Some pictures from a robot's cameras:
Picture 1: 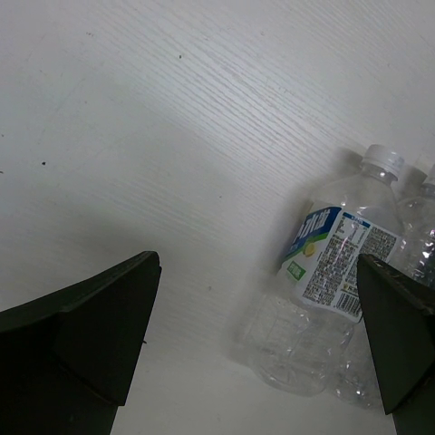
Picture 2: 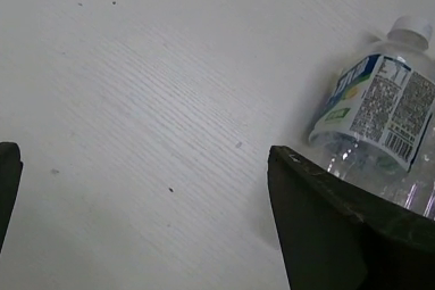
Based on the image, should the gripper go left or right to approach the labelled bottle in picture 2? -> right
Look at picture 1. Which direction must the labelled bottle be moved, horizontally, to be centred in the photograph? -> left
